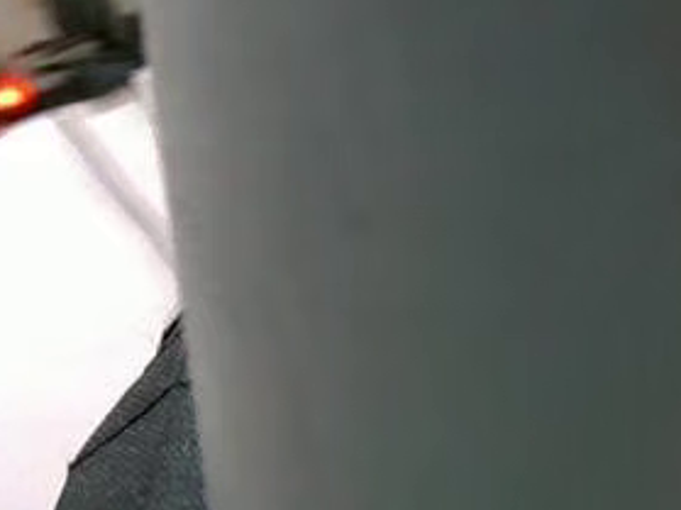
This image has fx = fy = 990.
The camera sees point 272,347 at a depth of 5.7 cm.
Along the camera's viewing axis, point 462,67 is 4.4 cm out.
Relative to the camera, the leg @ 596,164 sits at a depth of 4.4 cm.
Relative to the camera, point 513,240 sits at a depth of 4.7 cm.
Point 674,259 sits 4.5 cm from the camera.
